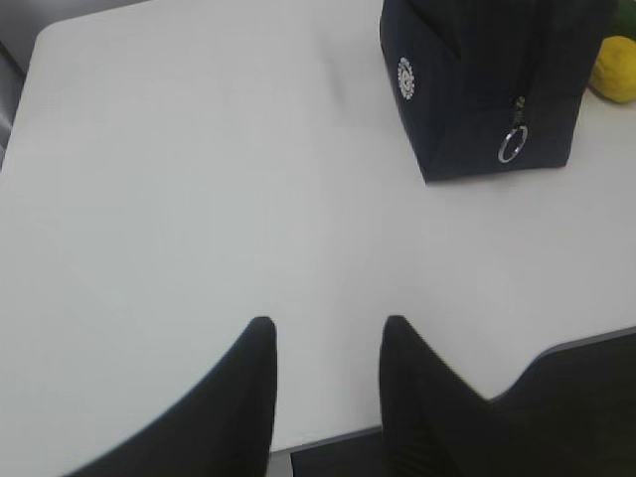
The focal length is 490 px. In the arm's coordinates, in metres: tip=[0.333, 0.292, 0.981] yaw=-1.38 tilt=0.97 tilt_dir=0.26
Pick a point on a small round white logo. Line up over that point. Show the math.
Small round white logo: pixel (404, 78)
Spot straight below the gripper: (355, 463)
Offset right in the picture ~ 0.045 m
Offset up in the picture ~ 0.226 m
Picture right, in the arm's axes = (cos(yaw), sin(yaw)) = (cos(-1.38), sin(-1.38)) = (0.190, -0.982)
Picture up, in the arm's axes = (-sin(yaw), cos(yaw)) = (0.982, 0.190)
Move = offset right * picture right + offset up * picture up = 0.045 * (0.190, -0.982) + 0.226 * (0.982, 0.190) = (0.230, -0.001) m
Goal = tip + move = (0.333, 0.292) + (0.230, -0.001) = (0.563, 0.291) m
Length of the move = sqrt(0.230**2 + (-0.001)**2) = 0.230 m
Lined up before the move (within 0.02 m)? 0.230 >= 0.02, so no
